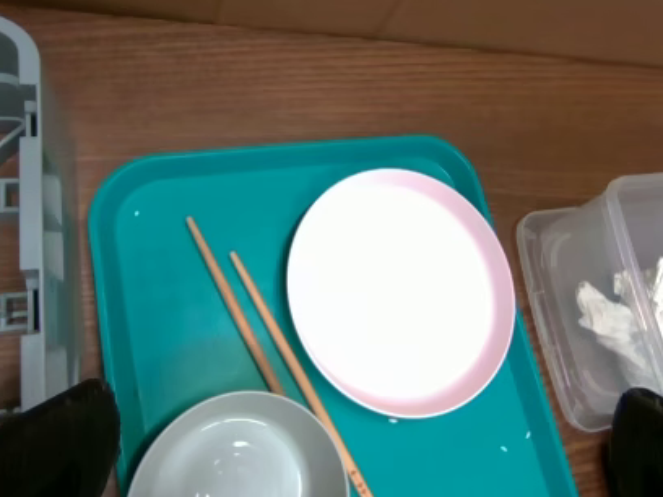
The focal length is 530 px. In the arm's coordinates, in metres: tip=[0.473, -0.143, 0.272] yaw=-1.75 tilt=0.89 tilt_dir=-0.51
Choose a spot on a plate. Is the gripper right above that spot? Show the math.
Plate: at (402, 288)
Spot straight below the gripper: (205, 419)
Offset right in the picture: about 0.138 m
Offset up in the picture: about 0.098 m
Picture right, in the arm's axes = (cos(yaw), sin(yaw)) = (cos(-1.75), sin(-1.75)) = (-0.178, -0.984)
Picture up, in the arm's axes = (-sin(yaw), cos(yaw)) = (0.984, -0.178)
Move = offset right * picture right + offset up * picture up = 0.138 * (-0.178, -0.984) + 0.098 * (0.984, -0.178) = (0.072, -0.153) m
Target = tip + move = (0.473, -0.143) + (0.072, -0.153) = (0.545, -0.296) m
Distance to move = sqrt(0.072^2 + (-0.153)^2) = 0.169 m
Lined up (within 0.02 m)? 0.169 >= 0.02, so no
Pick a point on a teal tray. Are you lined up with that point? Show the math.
Teal tray: at (473, 458)
Spot straight below the gripper: (205, 419)
Offset right in the picture: about 0.196 m
Offset up in the picture: about -0.024 m
Picture right, in the arm's axes = (cos(yaw), sin(yaw)) = (cos(-1.75), sin(-1.75)) = (-0.178, -0.984)
Picture up, in the arm's axes = (-sin(yaw), cos(yaw)) = (0.984, -0.178)
Move = offset right * picture right + offset up * picture up = 0.196 * (-0.178, -0.984) + (-0.024) * (0.984, -0.178) = (-0.059, -0.189) m
Target = tip + move = (0.473, -0.143) + (-0.059, -0.189) = (0.414, -0.332) m
Distance to move = sqrt((-0.059)^2 + (-0.189)^2) = 0.198 m
Lined up (within 0.02 m)? 0.198 >= 0.02, so no
